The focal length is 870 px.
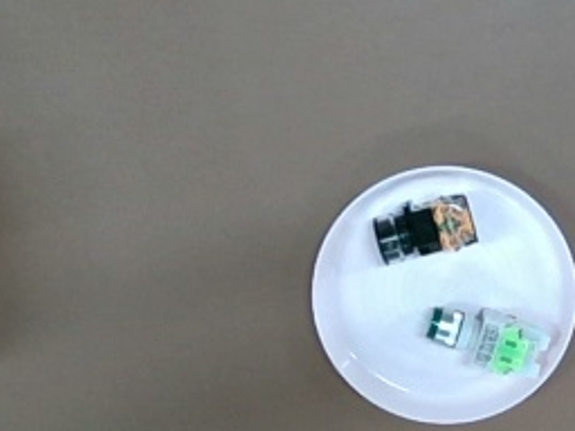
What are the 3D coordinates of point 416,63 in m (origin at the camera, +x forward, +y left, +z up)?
(0.589, -0.088, 0.103)

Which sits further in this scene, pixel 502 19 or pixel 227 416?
pixel 227 416

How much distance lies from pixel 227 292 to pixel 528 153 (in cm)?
23.7

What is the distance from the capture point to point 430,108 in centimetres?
59.2

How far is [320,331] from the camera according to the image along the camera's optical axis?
0.61 metres

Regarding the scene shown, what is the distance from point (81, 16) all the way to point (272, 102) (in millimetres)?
144

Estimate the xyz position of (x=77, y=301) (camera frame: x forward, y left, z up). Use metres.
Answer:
(0.664, 0.152, -0.064)

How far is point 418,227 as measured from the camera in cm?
57.7

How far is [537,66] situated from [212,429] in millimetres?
356

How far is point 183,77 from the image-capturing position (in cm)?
62.1

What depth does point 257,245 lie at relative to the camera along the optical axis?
2.071 feet

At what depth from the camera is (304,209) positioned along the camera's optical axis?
0.62m

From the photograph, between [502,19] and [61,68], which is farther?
[61,68]

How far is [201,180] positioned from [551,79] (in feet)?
0.83

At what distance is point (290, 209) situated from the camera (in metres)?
0.62

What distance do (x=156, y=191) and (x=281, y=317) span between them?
12.7 centimetres

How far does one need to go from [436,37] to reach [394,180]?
10.1cm

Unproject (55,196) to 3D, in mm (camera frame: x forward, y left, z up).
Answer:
(653, 164, 13)

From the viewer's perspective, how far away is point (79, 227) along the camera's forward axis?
0.65 metres

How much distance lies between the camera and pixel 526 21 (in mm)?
570

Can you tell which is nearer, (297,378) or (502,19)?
(502,19)
